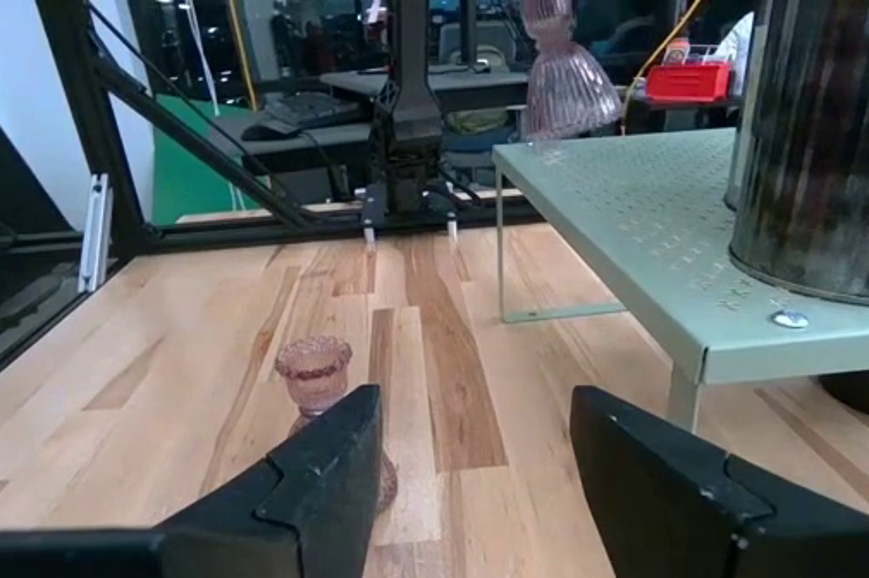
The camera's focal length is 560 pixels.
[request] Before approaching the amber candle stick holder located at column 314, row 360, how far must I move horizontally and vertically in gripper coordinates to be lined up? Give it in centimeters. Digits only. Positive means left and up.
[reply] (+7.1, -6.5)
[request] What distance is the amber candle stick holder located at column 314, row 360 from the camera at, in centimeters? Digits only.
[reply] 28.2
